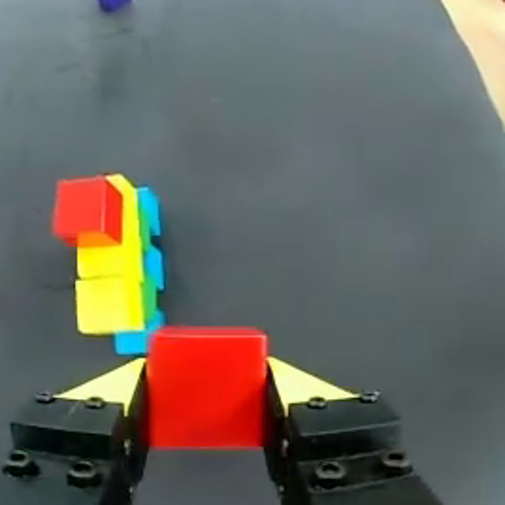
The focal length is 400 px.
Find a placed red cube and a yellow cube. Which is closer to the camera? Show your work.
Placed red cube: pixel (206, 374), depth ≈ 9.8 cm
Yellow cube: pixel (108, 308), depth ≈ 21.6 cm
Compare the depths: 9.8 < 21.6
Closer: placed red cube
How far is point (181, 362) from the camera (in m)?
0.099
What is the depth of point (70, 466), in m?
0.064
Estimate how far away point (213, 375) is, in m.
0.097
